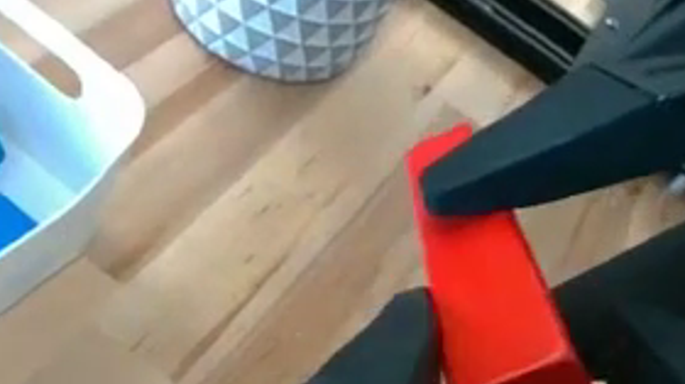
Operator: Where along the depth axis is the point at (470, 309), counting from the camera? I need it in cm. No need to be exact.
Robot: 10 cm
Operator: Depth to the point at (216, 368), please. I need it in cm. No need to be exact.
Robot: 36 cm
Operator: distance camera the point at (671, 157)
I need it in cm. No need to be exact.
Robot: 11 cm
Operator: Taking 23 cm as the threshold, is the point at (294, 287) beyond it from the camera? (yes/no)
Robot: Yes
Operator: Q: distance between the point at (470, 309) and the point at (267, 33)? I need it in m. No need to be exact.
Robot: 0.38 m
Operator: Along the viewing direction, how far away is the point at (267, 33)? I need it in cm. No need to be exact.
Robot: 46 cm
